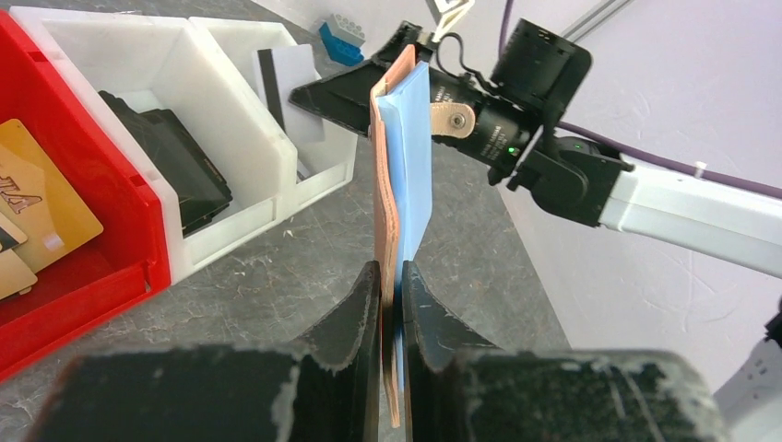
camera range to the pale blue card located at (400, 119) (meters) = 0.146
